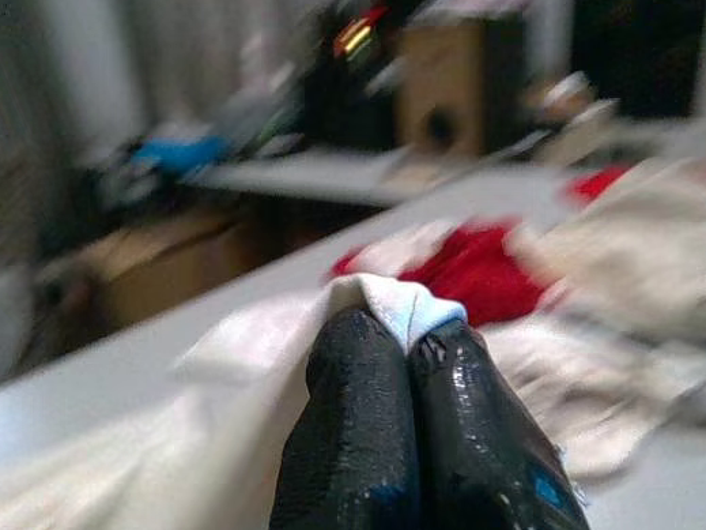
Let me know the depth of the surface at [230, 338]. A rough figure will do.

Its depth is about 24 inches.

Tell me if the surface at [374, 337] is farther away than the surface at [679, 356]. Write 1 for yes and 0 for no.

0

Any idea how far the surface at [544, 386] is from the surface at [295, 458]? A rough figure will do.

Looks like 17 inches.

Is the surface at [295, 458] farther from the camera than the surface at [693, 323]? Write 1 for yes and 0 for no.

0

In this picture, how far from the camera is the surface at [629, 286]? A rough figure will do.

I'd say 24 inches.

